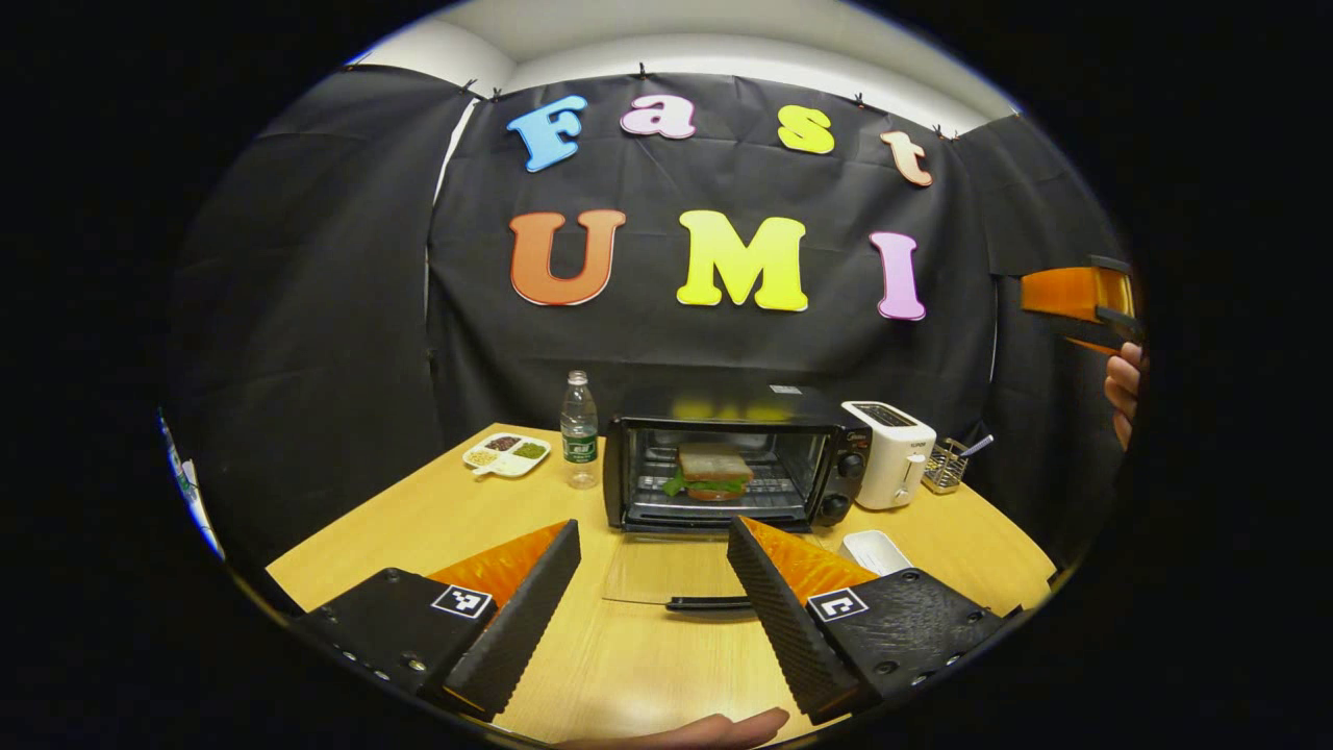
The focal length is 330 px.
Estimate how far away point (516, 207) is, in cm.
73.1
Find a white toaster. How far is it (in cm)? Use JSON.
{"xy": [904, 439], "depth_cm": 39.1}
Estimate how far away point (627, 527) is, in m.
0.400
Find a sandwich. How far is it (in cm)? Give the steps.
Location: (714, 475)
Edge pixels: (676, 472), (753, 472)
Size in the image = 753 - 676 = 77 px
Physical size ≈ 11.1 cm
Depth = focal length × physical size / size in the image = 330 × 11.1 / 77 = 47.6 cm
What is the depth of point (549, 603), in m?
0.091
